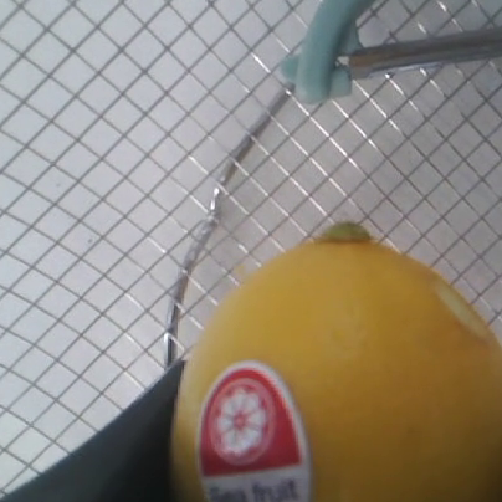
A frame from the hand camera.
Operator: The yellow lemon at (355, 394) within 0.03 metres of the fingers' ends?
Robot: Nope.
